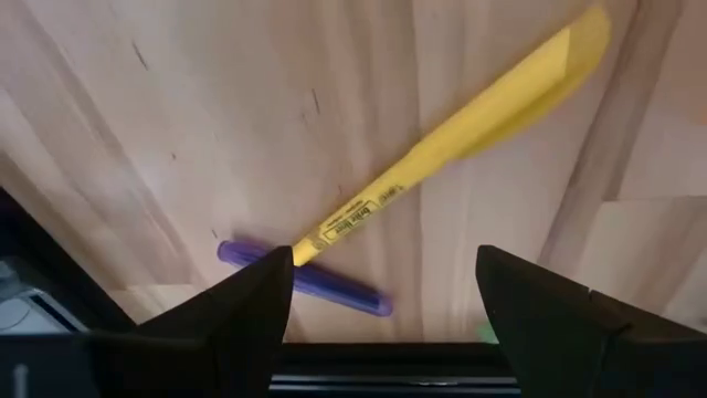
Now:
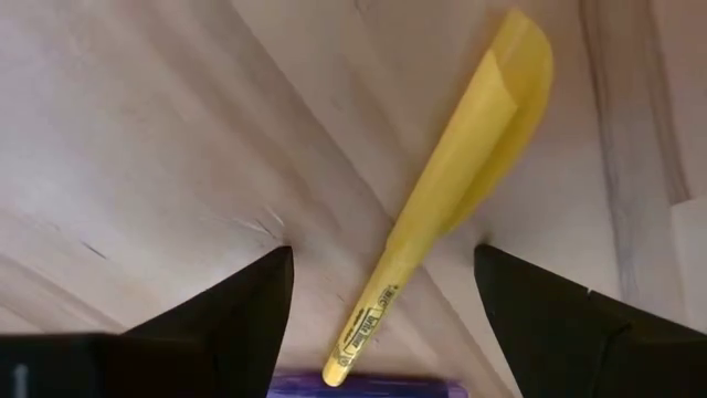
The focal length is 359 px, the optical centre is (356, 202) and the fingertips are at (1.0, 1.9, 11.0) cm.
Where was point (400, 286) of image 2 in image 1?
[404, 188]
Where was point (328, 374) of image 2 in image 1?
[297, 253]
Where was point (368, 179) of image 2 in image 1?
[421, 94]
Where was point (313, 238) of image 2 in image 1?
[350, 123]
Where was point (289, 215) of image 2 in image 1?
[344, 98]
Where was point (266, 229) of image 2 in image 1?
[316, 101]
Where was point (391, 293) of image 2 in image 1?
[394, 192]
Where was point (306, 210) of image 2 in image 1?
[359, 100]
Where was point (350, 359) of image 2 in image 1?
[326, 244]
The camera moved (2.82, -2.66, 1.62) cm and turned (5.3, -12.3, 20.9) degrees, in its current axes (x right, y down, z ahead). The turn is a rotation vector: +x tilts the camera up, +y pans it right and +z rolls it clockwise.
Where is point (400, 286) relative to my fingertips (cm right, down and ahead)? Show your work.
Same point in image 1: (404, 188)
Lens distortion: small
Without the rotation = (404, 188) rotated by (-5.3, 12.3, -20.9) degrees = (482, 189)
Parallax in y = 189 - 286 = -97 px
Pixels from centre = 189 - 202 = -13 px
Depth = (focal length * move down - pixels from centre * move ahead) / parallax = (359 * (-2.66) - (-13) * 1.62) / (-97) = (-954.94 - (-21.06)) / (-97) = -933.88 / (-97) = 9.6 cm
Right of the camera = (x - centre x) * depth / focal length = (400 - 356) * 9.6 / 359 = 1.2 cm
Down from the camera = (y - centre y) * depth / focal length = (286 - 202) * 9.6 / 359 = 2.2 cm
From the fingertips = (right, down, depth) - fingertips = (1.2, 2.2, 9.6) - (1.0, 1.9, 11.0) = (0.2, 0.3, -1.4) cm
Would closing now pinch that exact spot? yes
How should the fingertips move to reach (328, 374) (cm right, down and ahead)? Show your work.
Same point in image 1: (297, 253)
Lens distortion: small
Without the rotation = (297, 253) rotated by (-5.3, 12.3, -20.9) degrees = (401, 290)
Parallax in y = 290 - 374 = -84 px
Pixels from centre = 290 - 202 = 88 px
Depth = (focal length * move down - pixels from centre * move ahead) / parallax = (359 * (-2.66) - 88 * 1.62) / (-84) = (-954.94 - 142.56) / (-84) = -1097.5 / (-84) = 13.1 cm
Right of the camera = (x - centre x) * depth / focal length = (328 - 356) * 13.1 / 359 = -1.0 cm
Down from the camera = (y - centre y) * depth / focal length = (374 - 202) * 13.1 / 359 = 6.3 cm
From the fingertips = (right, down, depth) - fingertips = (-1.0, 6.3, 13.1) - (1.0, 1.9, 11.0) = (-2.0, 4.4, 2.1) cm
Would closing now pinch that exact spot? no
